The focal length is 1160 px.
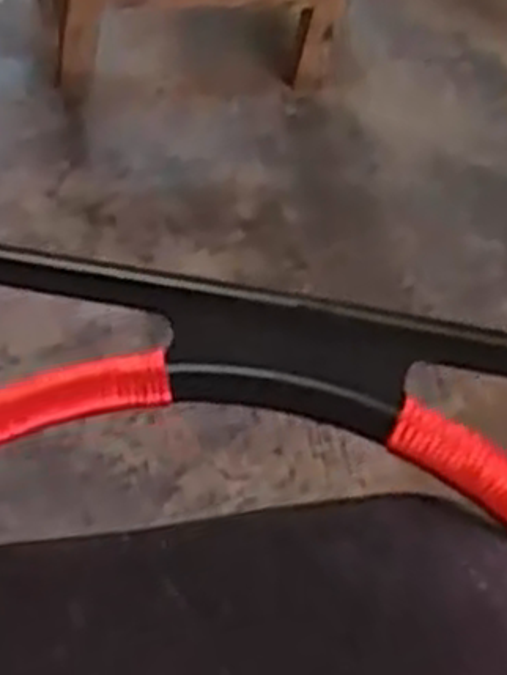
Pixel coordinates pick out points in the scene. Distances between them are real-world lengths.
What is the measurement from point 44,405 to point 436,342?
12.0 cm

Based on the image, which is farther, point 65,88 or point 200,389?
point 65,88

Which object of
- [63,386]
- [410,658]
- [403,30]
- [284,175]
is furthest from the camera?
[403,30]

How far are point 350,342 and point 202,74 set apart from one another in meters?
0.858

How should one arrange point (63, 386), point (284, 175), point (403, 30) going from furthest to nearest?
point (403, 30)
point (284, 175)
point (63, 386)

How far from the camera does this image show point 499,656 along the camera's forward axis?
295 millimetres

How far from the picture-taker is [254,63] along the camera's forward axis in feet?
3.827

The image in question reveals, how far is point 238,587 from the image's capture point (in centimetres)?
30.0

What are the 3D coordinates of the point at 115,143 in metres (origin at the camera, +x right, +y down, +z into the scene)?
(-0.131, -0.184, 1.082)

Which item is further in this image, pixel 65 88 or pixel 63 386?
pixel 65 88

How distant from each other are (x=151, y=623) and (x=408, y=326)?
12.6 centimetres

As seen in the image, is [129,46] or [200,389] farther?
[129,46]

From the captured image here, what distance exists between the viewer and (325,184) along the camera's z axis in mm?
1061

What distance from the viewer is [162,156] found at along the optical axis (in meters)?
1.079

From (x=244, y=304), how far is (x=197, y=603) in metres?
0.108

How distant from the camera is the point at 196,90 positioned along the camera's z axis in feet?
3.883

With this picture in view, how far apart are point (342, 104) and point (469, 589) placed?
928 mm

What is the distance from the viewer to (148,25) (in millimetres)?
1115

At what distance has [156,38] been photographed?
1.129 metres

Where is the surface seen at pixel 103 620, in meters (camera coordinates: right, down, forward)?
(-0.039, 0.072, 0.297)

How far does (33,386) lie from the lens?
35.1 centimetres

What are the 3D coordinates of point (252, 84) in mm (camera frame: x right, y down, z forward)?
(-1, -262, 1188)

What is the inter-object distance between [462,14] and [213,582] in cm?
116.1
